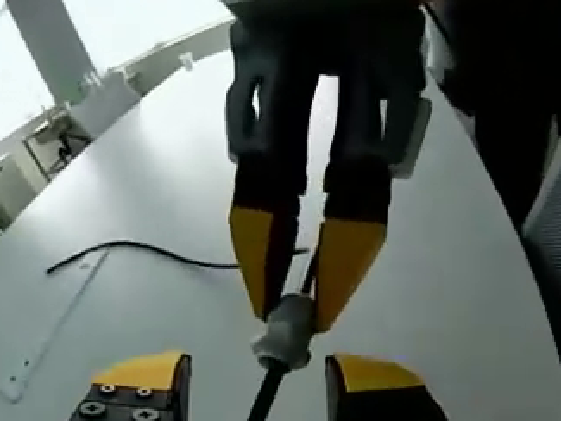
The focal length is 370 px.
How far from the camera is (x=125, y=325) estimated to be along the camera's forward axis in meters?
0.400

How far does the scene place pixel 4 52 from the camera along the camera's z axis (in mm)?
2775

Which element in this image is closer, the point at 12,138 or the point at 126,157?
the point at 126,157

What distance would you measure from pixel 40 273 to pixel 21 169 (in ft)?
10.973

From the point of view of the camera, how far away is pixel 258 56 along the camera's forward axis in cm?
15.1

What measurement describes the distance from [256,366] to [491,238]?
253 mm

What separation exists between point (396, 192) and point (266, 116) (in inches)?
12.41

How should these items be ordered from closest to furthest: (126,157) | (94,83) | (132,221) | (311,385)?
(311,385) < (132,221) < (126,157) < (94,83)

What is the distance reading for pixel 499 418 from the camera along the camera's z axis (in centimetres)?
19.1

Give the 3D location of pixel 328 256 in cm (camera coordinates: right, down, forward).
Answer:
(1.8, 1.7, 13.7)

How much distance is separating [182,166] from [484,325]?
0.633 m

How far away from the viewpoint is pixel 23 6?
2.402 meters

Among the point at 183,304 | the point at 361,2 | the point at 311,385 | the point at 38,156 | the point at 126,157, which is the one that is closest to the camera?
the point at 361,2

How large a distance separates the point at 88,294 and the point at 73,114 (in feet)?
4.044

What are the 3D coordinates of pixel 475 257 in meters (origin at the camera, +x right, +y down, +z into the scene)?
(0.185, 0.046, 0.309)

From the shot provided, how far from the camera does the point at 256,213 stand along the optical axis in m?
0.148

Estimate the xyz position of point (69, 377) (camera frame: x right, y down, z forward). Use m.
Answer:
(-0.247, 0.204, 0.352)

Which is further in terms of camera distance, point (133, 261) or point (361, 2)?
point (133, 261)

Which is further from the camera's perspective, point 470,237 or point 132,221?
point 132,221

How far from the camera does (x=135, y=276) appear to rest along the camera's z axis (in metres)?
0.477

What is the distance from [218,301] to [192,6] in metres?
2.498

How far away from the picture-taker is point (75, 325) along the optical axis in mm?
430

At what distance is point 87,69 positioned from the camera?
273.8cm
